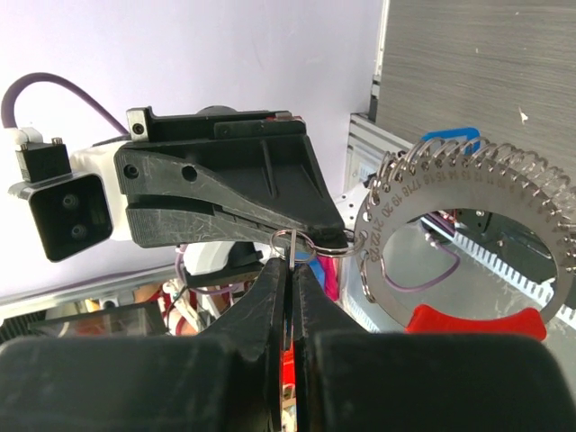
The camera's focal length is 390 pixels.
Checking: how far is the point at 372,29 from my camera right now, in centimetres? around 78.8 centimetres
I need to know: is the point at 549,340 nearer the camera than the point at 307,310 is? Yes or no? no
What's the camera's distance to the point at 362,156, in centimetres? around 86.1 centimetres
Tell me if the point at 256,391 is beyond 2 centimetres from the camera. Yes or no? yes
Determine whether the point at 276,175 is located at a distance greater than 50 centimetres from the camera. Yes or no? no
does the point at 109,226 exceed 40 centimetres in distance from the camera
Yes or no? no
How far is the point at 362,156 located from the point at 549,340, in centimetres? around 49.9 centimetres
